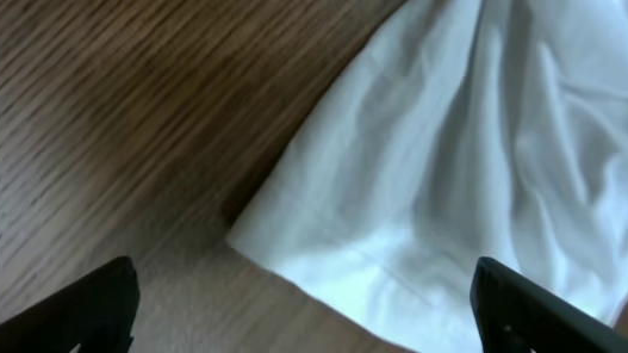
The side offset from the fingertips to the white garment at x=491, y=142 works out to 7.8 centimetres to the right.
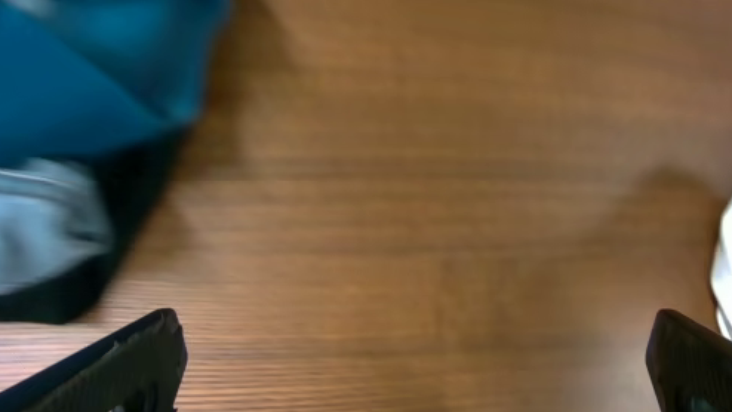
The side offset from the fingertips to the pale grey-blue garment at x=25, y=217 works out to 13.5 centimetres to the left.
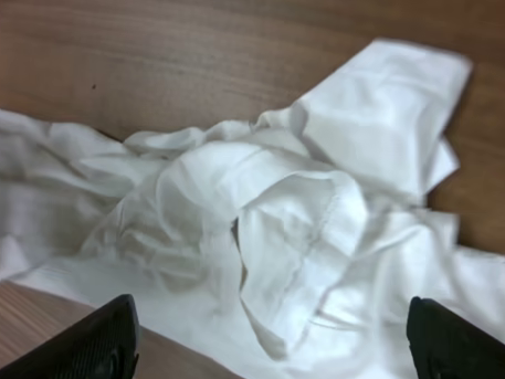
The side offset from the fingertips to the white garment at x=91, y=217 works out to 12.7 centimetres to the left.
